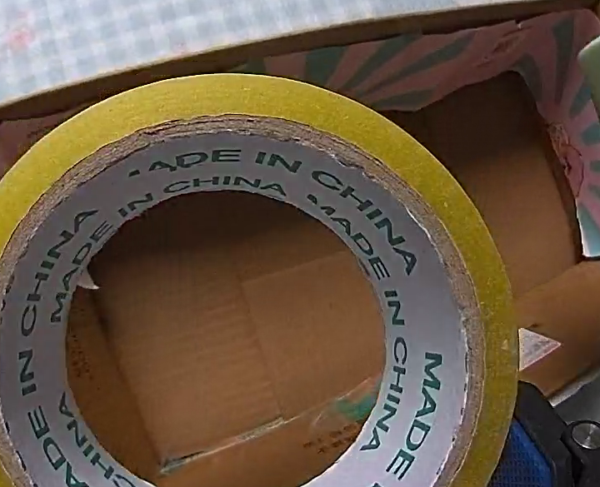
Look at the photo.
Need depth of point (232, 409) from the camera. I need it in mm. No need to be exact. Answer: About 260 mm.
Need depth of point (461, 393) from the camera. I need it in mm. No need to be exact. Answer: About 86 mm.
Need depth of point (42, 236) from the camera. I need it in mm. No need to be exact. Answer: About 76 mm.
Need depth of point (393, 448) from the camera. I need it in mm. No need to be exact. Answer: About 98 mm.
